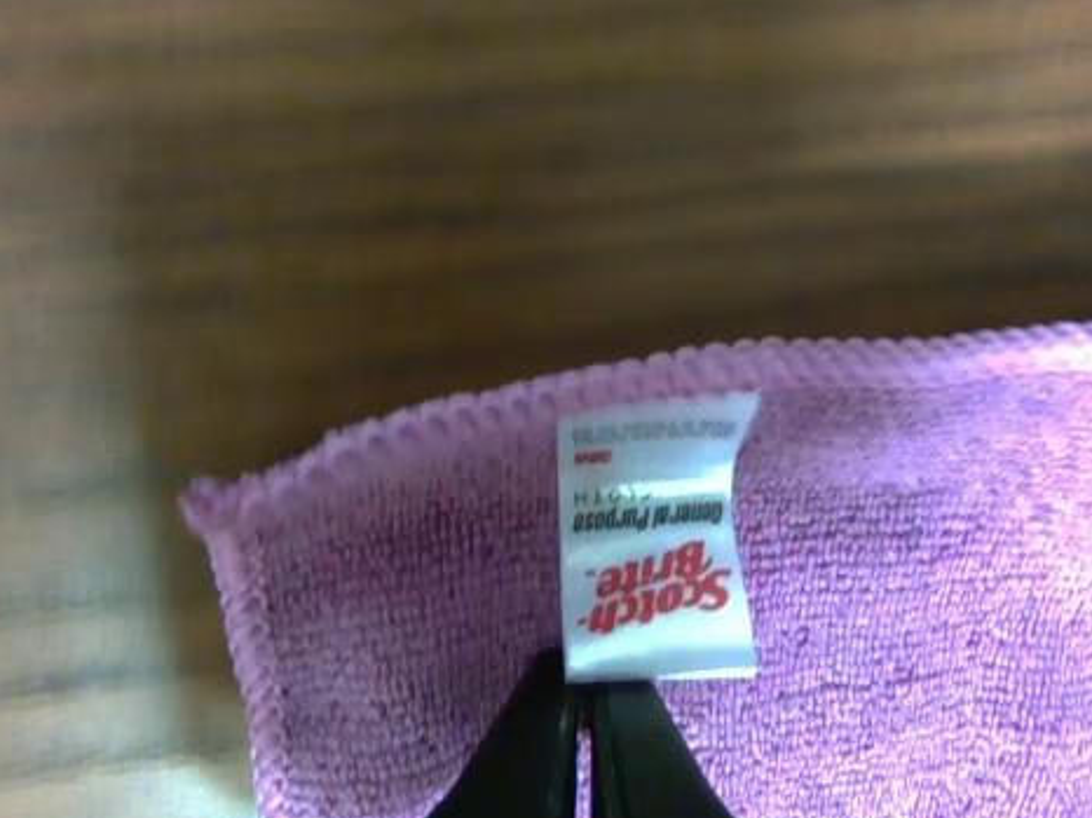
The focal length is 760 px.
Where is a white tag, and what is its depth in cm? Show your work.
Position in the image: (654, 591)
Opposite edges: (656, 403), (662, 675)
Size in pixels = √((662 − 656)² + (675 − 403)²) = 272 px
Actual size ≈ 3.0 cm
Distance = focal length × actual size / size in pixels = 760 × 3.0 / 272 = 8.4 cm
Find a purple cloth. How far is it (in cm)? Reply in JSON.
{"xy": [1029, 495], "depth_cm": 10.1}
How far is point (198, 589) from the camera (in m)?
0.087
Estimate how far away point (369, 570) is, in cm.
8.6
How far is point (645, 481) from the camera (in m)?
0.085
